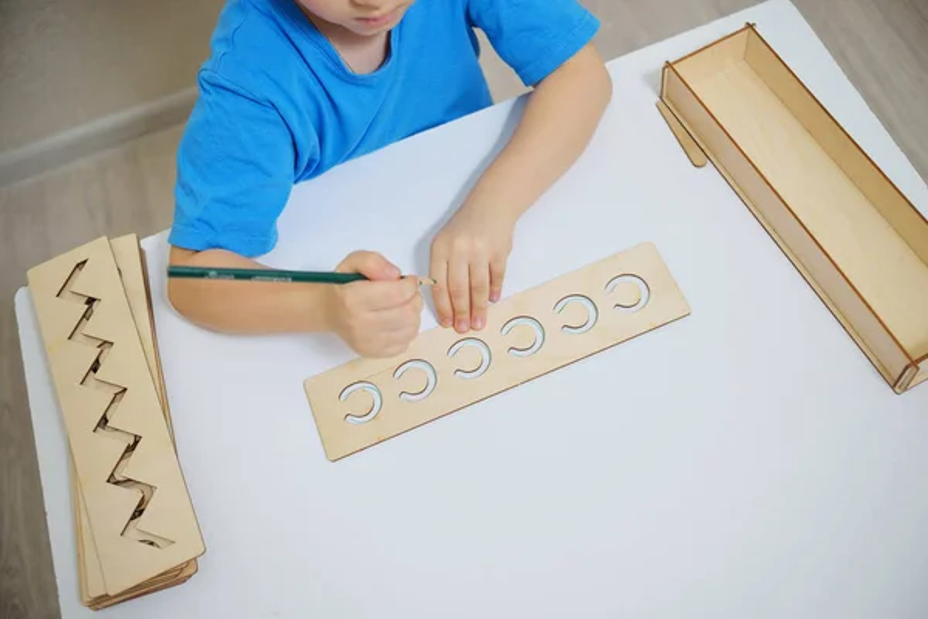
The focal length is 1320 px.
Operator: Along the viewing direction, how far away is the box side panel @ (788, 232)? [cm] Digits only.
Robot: 90
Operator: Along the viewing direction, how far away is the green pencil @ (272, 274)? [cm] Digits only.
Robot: 86
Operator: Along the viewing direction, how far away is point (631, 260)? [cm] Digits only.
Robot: 91
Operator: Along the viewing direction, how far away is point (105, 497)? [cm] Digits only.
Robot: 87
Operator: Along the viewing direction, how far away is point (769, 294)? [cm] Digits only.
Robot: 89
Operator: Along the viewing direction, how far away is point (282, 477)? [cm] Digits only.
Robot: 88
